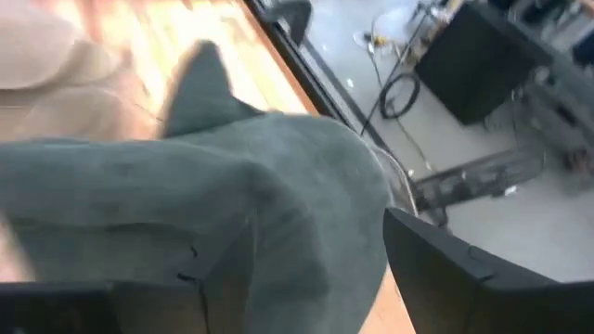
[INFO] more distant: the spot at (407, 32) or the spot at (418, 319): the spot at (407, 32)
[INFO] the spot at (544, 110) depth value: 7.3 ft
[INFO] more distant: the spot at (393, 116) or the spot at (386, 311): the spot at (393, 116)
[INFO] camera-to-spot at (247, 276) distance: 0.3 ft
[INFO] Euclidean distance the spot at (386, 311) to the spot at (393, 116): 5.7 ft
